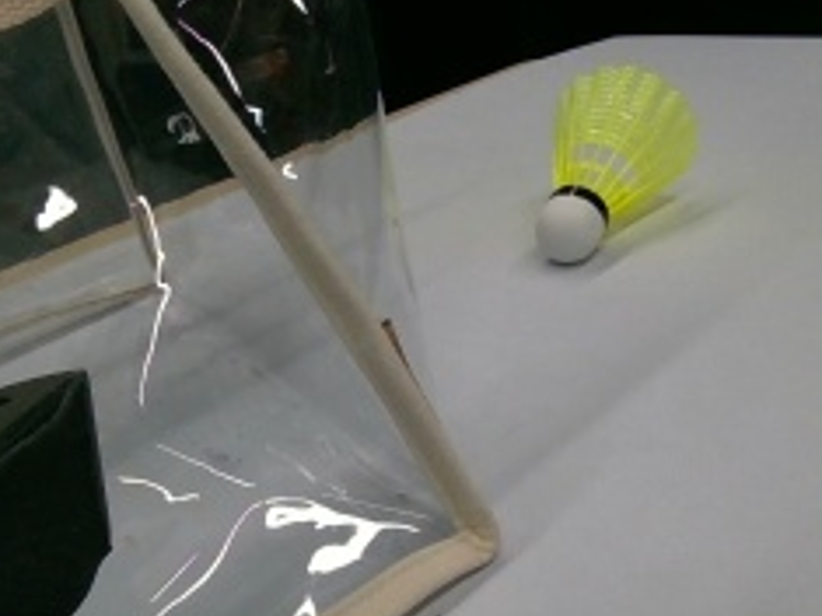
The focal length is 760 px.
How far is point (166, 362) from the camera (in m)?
0.293
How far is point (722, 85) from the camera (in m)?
0.485
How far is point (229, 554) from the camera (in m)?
0.201
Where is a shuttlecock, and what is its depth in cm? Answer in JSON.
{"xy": [627, 120], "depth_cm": 31.0}
